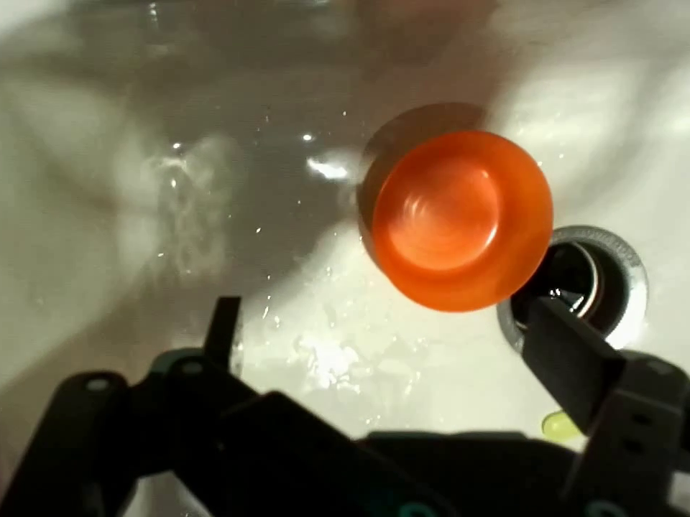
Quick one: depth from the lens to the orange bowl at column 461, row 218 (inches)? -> 15.0in
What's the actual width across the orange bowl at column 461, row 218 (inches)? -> 4.7in
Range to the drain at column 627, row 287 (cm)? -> 38.5cm
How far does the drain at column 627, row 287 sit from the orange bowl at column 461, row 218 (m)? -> 0.132m
